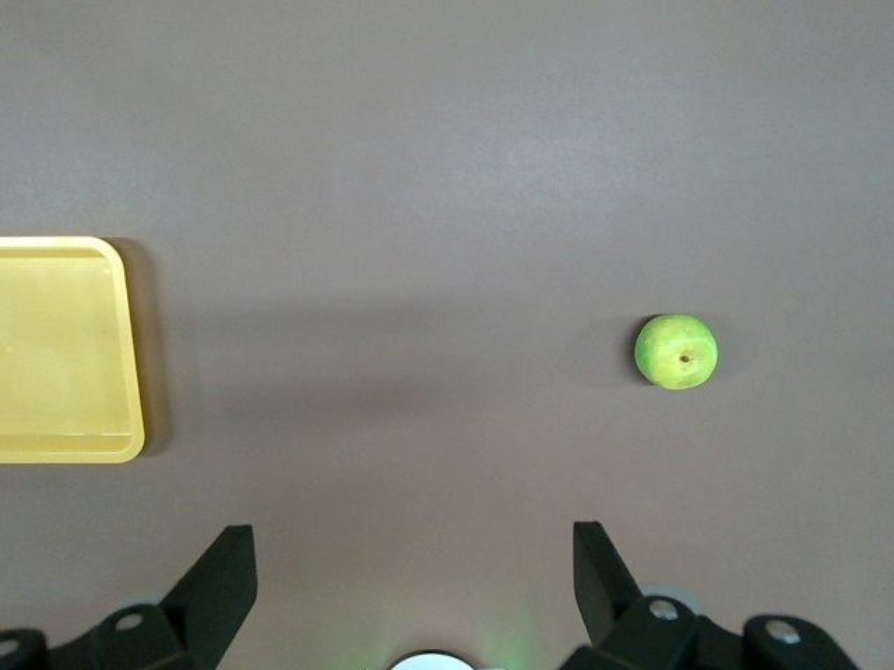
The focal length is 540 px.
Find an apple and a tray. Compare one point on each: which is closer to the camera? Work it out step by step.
Apple: at (675, 352), depth ~ 55.7 cm
Tray: at (70, 391), depth ~ 64.2 cm
Compare the depths: 55.7 < 64.2
Closer to the camera: apple
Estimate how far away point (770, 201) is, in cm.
58.5
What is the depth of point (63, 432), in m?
0.652
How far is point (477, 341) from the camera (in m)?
0.623
